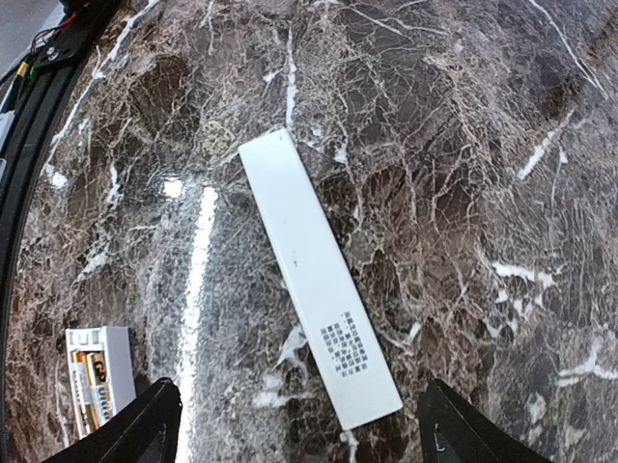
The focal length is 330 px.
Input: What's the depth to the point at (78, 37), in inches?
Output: Estimated at 8.7 in.
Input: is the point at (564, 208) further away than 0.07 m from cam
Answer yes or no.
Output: yes
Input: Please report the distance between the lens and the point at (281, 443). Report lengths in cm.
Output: Depth: 13.3 cm.
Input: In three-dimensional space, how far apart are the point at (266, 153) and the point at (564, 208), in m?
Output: 0.172 m or so.
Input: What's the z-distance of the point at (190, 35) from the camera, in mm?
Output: The depth is 211 mm.
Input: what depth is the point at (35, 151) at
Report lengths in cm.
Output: Looks like 20.2 cm.
